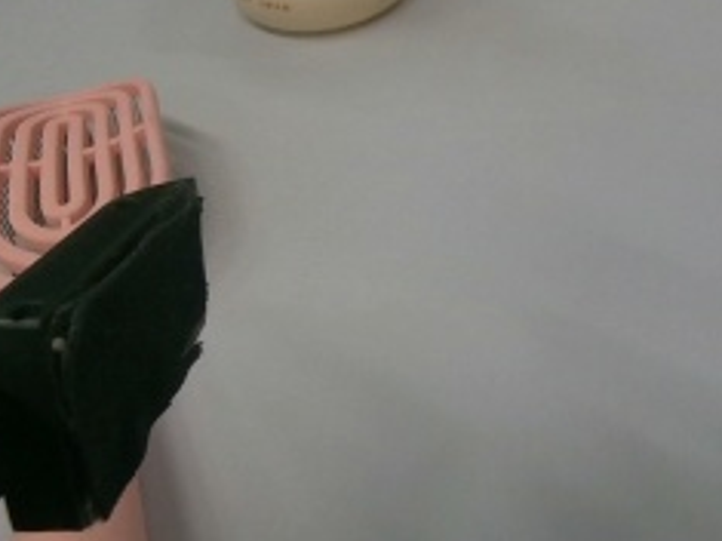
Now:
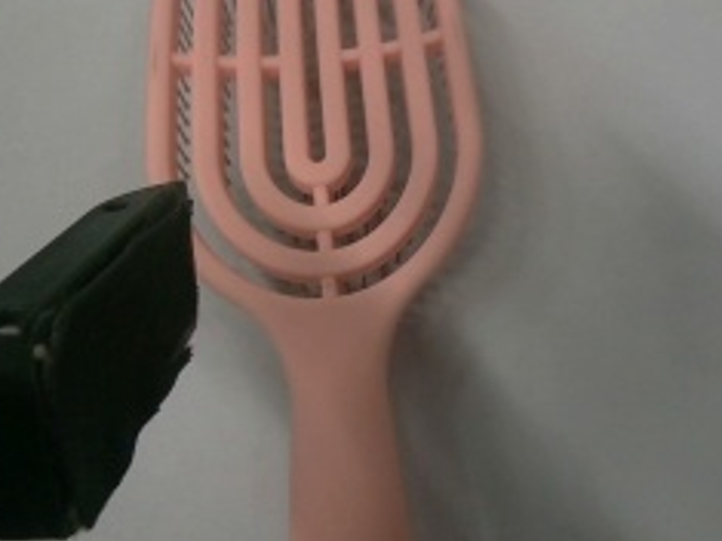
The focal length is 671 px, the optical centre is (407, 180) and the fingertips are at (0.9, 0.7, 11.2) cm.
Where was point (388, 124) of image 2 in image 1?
[111, 179]
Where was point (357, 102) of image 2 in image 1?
[92, 173]
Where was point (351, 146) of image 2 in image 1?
[86, 194]
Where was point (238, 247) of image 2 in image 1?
[2, 258]
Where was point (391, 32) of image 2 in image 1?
[115, 134]
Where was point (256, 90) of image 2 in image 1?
[22, 176]
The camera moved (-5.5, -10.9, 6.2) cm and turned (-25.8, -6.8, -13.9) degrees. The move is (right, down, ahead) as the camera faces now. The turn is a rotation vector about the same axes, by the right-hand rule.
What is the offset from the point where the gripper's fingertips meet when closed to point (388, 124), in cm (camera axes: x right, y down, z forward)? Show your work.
Match in image 1: (111, 179)
Lens distortion: small
With the camera's turn undone = (111, 179) rotated by (25.8, 6.8, 13.9) degrees = (218, -207)
Disparity in y = -207 - 124 = -331 px
Pixels from centre = -207 - 180 = -387 px
Depth = (focal length * move down - pixels from centre * move ahead) / disparity = (671 * (-10.9) - (-387) * 6.2) / (-331) = (-7313.9 - (-2399.4)) / (-331) = -4914.5 / (-331) = 14.8 cm
Right of the camera = (x - centre x) * depth / focal length = (388 - 407) * 14.8 / 671 = -0.4 cm
Down from the camera = (y - centre y) * depth / focal length = (124 - 180) * 14.8 / 671 = -1.2 cm
Offset = (right, down, depth) - fingertips = (-0.4, -1.2, 14.8) - (0.9, 0.7, 11.2) = (-1.3, -1.9, 3.6) cm
If I closed now, would that point be between the fingertips? no
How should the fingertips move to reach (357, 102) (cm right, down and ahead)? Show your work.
Match in image 1: (92, 173)
Lens distortion: small
With the camera's turn undone = (92, 173) rotated by (25.8, 6.8, 13.9) degrees = (199, -219)
Disparity in y = -219 - 102 = -321 px
Pixels from centre = -219 - 180 = -399 px
Depth = (focal length * move down - pixels from centre * move ahead) / disparity = (671 * (-10.9) - (-399) * 6.2) / (-321) = (-7313.9 - (-2473.8)) / (-321) = -4840.1 / (-321) = 15.1 cm
Right of the camera = (x - centre x) * depth / focal length = (357 - 407) * 15.1 / 671 = -1.1 cm
Down from the camera = (y - centre y) * depth / focal length = (102 - 180) * 15.1 / 671 = -1.8 cm
Offset = (right, down, depth) - fingertips = (-1.1, -1.8, 15.1) - (0.9, 0.7, 11.2) = (-2.0, -2.5, 3.9) cm
If I closed now, would that point be between the fingertips? no
